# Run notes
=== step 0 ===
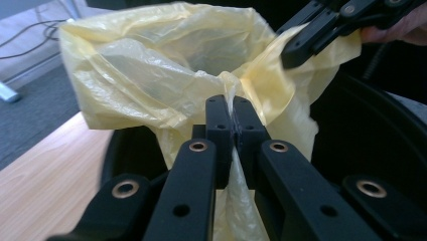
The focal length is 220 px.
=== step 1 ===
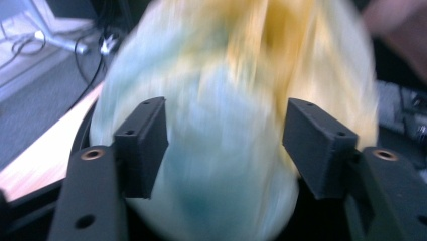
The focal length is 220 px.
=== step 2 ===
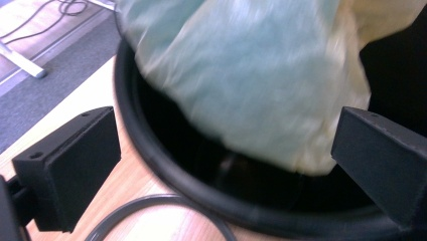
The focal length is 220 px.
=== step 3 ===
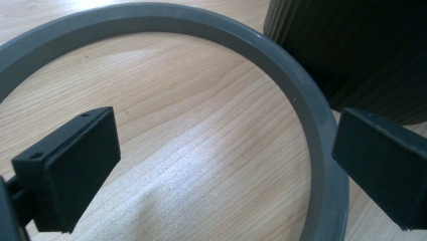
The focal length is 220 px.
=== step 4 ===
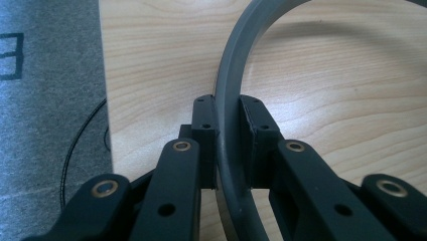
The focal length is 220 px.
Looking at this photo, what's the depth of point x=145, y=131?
0.136 metres
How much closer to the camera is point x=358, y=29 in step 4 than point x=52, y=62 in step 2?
1.255 metres
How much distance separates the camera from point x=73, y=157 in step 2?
0.066 metres
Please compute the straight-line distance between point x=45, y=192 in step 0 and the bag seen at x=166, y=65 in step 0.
0.397 metres
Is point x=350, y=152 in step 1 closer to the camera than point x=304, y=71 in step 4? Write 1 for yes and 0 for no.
1
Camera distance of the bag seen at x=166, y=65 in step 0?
0.142 metres
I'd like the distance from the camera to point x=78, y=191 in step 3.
0.068 metres
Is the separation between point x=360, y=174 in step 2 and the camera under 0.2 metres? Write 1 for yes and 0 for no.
1
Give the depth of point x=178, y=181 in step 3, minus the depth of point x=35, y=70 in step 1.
-1.405 metres
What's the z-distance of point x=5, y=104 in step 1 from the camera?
1.346 metres
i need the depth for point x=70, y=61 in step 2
1.457 metres
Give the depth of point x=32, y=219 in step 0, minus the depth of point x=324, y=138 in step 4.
0.203 metres
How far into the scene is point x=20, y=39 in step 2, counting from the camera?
1.586 metres
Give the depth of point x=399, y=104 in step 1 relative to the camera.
1.406 metres
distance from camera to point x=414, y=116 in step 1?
1.344 metres
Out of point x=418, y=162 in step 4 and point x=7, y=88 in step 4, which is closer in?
point x=418, y=162 in step 4
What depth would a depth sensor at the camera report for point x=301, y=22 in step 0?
0.148 metres
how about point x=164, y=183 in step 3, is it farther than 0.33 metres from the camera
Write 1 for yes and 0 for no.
0
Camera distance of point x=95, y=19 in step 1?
1.773 metres
